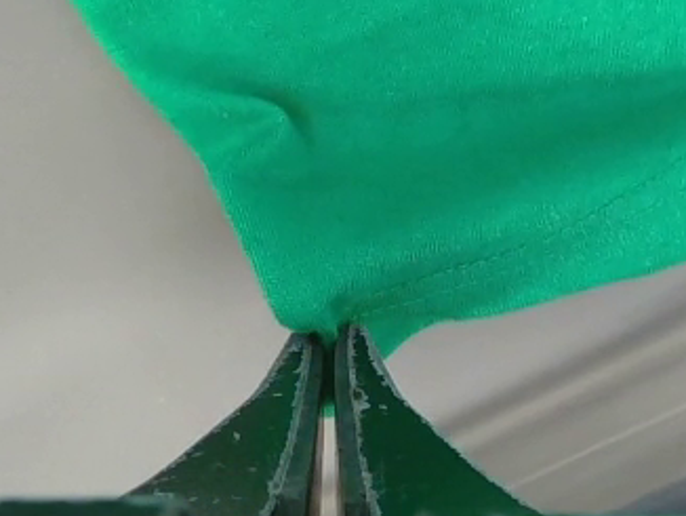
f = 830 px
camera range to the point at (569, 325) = 0.194 metres
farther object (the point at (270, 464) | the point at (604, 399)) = the point at (604, 399)
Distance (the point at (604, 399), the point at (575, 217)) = 0.060 metres
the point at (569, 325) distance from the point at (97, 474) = 0.116 metres
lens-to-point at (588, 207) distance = 0.172 metres
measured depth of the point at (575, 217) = 0.172 metres
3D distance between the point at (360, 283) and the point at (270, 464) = 0.085 metres
